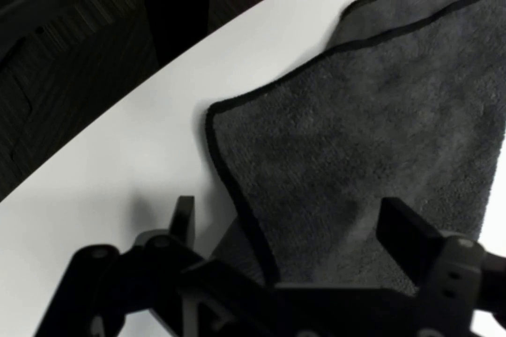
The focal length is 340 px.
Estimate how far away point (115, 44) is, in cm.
96.9
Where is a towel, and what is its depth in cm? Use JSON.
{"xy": [374, 125], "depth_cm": 19.9}
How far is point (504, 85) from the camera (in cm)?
21.9
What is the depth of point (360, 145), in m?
0.192
